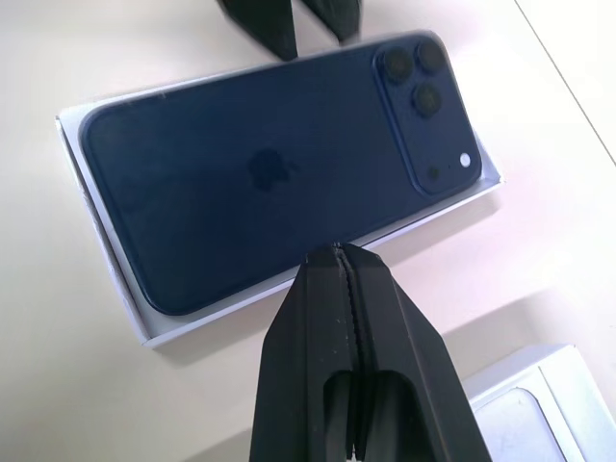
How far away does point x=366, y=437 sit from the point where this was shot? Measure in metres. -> I'd say 0.064 metres.
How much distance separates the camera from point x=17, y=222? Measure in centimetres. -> The camera is 14.1 centimetres from point x=17, y=222.
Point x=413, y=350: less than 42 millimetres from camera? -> No.
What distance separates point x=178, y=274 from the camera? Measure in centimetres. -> Depth: 12.5 centimetres.
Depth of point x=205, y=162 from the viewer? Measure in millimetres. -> Somewhere near 128 millimetres.
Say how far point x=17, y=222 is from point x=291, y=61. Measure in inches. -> roughly 4.7 inches
